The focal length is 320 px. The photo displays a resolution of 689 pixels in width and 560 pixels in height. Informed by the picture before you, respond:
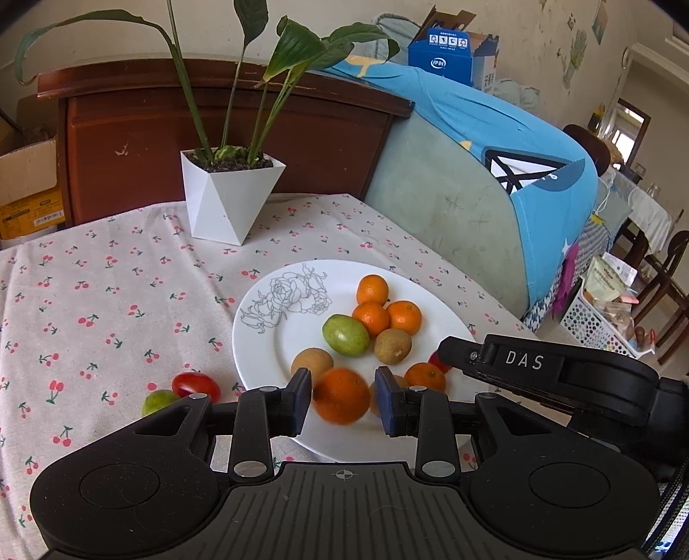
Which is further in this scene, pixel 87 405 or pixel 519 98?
pixel 519 98

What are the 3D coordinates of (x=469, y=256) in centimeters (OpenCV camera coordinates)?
(17.4, -5.9, 42.7)

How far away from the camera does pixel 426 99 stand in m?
0.406

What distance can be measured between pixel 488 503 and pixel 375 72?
59.6cm

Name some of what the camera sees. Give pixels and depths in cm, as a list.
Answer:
- blurred orange [341, 402]: 14.0 cm
- plate [280, 336]: 23.3 cm

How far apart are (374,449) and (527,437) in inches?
5.02

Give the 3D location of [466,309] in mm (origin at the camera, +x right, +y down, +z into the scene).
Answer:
(131, 12, 334)

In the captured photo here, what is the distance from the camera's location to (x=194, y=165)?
25.3cm

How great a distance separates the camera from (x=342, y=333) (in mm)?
226

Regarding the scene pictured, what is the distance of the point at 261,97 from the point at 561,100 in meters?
2.028

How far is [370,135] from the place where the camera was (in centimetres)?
44.1

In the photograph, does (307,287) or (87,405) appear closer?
(87,405)

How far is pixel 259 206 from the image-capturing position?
11.99 inches

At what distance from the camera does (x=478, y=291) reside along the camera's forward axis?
1.214 ft

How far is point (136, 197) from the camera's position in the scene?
0.952 feet

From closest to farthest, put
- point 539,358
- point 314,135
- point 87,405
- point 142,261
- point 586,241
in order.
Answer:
point 539,358 < point 87,405 < point 142,261 < point 314,135 < point 586,241

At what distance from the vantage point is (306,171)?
42.3 centimetres

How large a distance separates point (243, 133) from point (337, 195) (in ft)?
0.611
